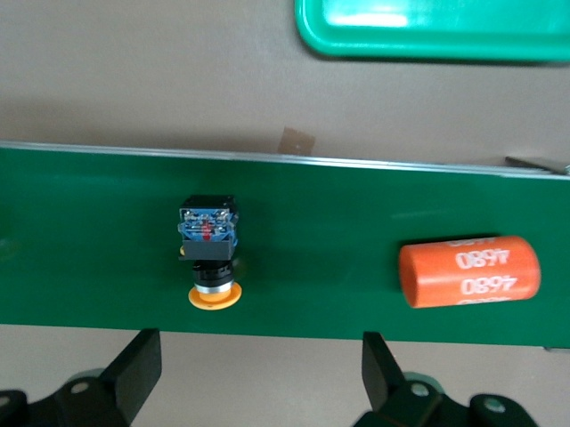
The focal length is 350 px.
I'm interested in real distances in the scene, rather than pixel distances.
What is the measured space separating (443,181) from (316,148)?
0.11 meters

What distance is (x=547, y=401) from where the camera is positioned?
1.335ft

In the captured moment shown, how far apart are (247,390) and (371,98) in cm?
34.6

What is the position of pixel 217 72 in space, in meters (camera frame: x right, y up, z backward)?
(-0.058, 0.119, -0.285)

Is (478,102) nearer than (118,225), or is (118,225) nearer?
(118,225)

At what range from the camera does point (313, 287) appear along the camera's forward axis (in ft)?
0.89

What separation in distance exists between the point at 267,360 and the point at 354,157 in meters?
0.24

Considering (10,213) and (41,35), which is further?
(41,35)

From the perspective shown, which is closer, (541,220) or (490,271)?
(490,271)

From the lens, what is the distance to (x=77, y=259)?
10.29 inches

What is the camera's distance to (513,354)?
0.38m

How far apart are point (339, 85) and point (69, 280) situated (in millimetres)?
269

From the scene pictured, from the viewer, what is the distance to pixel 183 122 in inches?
11.78

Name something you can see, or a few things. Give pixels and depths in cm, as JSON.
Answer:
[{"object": "yellow-capped button", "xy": [209, 246], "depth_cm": 22.5}]

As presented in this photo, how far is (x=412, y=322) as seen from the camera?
0.28m

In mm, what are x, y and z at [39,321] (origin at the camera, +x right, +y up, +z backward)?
(-202, -87, -278)

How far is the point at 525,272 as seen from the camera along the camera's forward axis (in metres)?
0.23

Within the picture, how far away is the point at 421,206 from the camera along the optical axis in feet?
0.83
